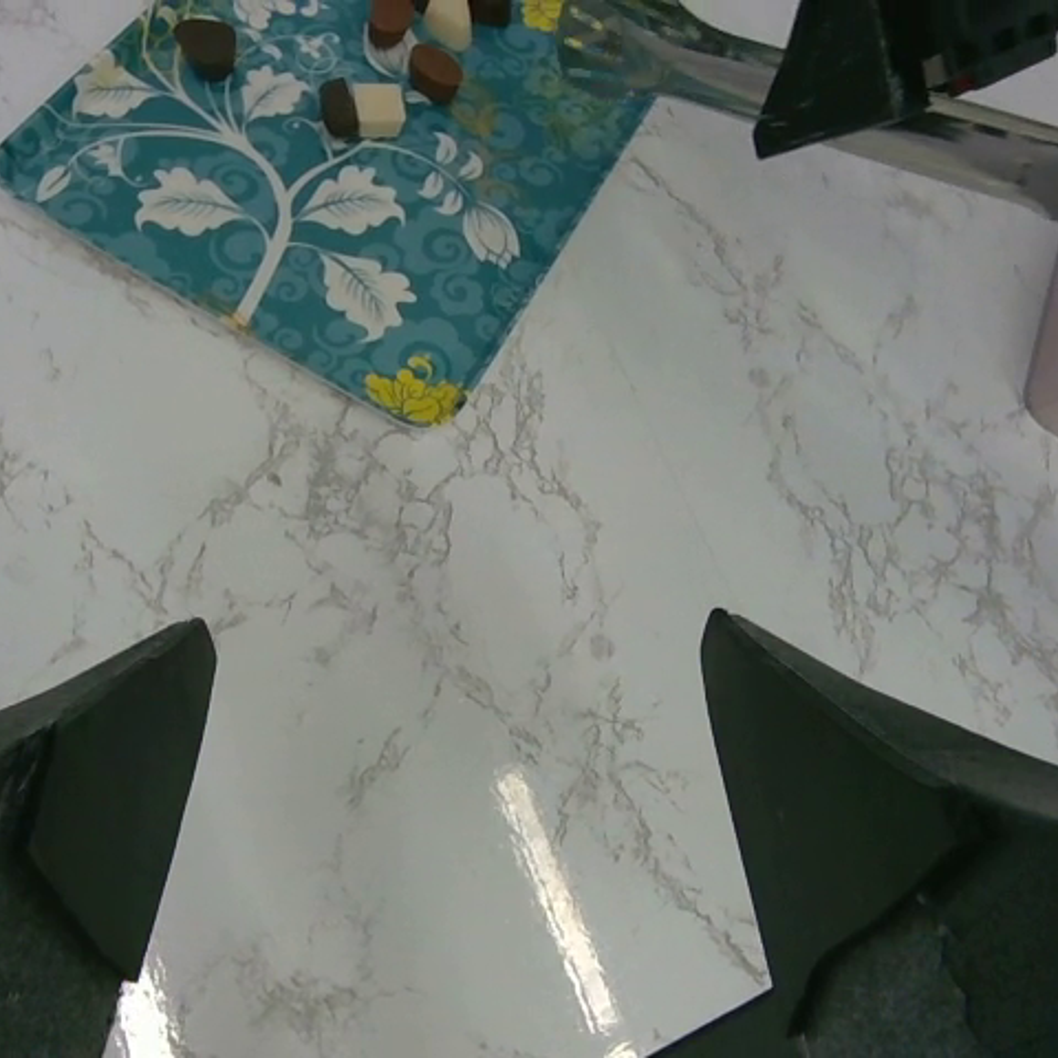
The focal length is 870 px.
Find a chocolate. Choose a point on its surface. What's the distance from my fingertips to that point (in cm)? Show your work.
Where the fingertips would meet: at (452, 640), depth ≈ 14.9 cm
Chocolate: at (435, 71), depth ≈ 49.4 cm
Ahead = object depth - fingertip depth = 49.4 - 14.9 = 34.5 cm
Right of the fingertips ≈ -1.4 cm
Down from the fingertips ≈ -28.4 cm
Straight-line distance = √(ahead² + right² + down²) = √(34.5² + (-1.4)² + (-28.4)²) = 44.7 cm
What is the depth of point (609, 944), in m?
0.37
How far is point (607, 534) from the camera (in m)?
0.44
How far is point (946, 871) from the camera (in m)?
0.07
